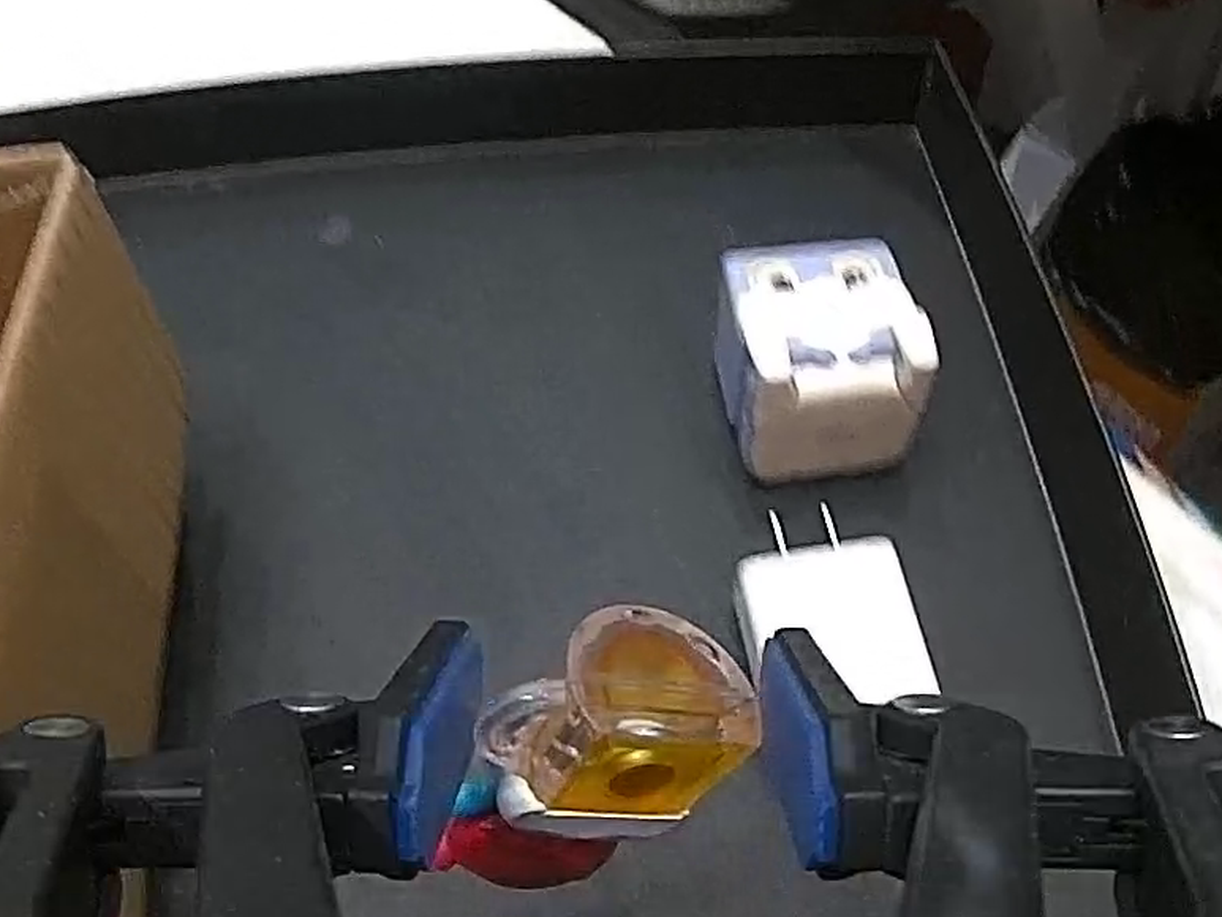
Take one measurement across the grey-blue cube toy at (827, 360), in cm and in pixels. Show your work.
Real span ≈ 5.5 cm
Endpoints: (813, 243), (841, 477)
Span in pixels = √((841 - 813)² + (477 - 243)²) = 236 px
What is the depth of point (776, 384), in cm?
24.6
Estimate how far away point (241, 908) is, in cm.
6.4
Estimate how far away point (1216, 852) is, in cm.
6.8
